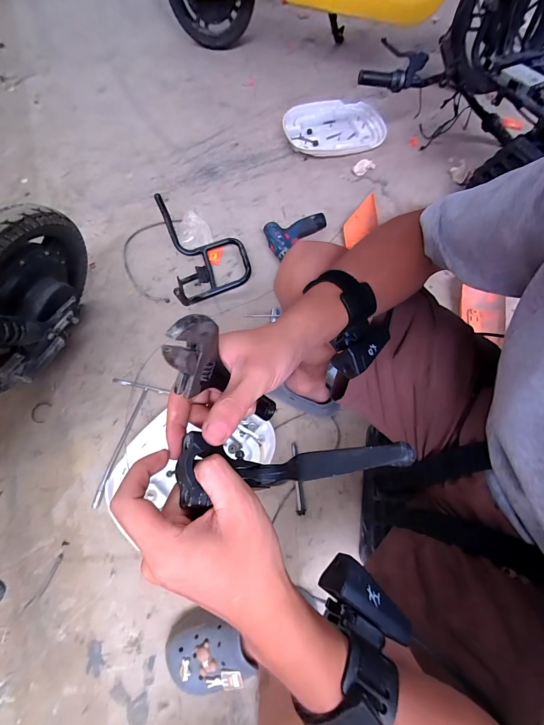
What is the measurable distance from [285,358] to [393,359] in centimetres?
20.3

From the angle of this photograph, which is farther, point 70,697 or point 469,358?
point 70,697

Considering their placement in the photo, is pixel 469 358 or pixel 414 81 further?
pixel 414 81

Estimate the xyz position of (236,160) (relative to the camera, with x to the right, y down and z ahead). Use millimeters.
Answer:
(-128, -726, 1171)

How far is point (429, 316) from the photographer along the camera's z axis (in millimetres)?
400

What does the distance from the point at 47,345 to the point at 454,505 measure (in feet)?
2.439

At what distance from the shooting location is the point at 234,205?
1069 mm

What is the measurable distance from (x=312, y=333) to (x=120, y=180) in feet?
3.782

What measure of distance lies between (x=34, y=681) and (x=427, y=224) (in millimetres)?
943

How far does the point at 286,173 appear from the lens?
115.6cm

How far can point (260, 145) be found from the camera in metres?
1.196

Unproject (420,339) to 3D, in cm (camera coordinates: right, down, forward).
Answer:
(18.0, -2.8, 39.7)

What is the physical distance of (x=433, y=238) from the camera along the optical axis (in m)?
0.323

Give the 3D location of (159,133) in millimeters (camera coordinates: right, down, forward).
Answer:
(-411, -839, 1192)

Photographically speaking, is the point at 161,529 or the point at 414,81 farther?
the point at 414,81

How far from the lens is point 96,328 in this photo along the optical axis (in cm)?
86.8

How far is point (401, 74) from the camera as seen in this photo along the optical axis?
3.349 feet

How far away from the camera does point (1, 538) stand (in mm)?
673

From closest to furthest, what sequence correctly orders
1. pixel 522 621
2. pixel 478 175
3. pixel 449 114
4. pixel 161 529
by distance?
pixel 161 529
pixel 522 621
pixel 478 175
pixel 449 114

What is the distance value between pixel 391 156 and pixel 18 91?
148.2 centimetres

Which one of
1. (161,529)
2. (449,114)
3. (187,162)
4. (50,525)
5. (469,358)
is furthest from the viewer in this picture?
(449,114)

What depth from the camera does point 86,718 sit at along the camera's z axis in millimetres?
557

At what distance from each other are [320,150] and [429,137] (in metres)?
0.434
